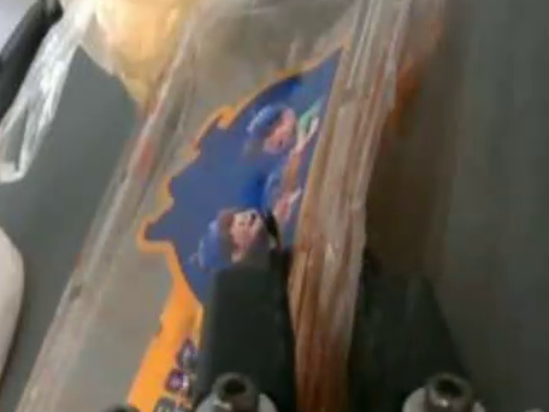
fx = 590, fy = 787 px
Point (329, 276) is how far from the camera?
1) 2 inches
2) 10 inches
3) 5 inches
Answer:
3
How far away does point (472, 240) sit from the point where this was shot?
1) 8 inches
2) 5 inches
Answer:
2
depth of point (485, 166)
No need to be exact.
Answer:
5 inches
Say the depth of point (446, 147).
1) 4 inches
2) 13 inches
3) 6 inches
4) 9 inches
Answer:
3
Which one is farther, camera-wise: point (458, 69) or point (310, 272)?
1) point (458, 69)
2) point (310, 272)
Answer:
1
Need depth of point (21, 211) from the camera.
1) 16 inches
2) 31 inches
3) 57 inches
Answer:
1
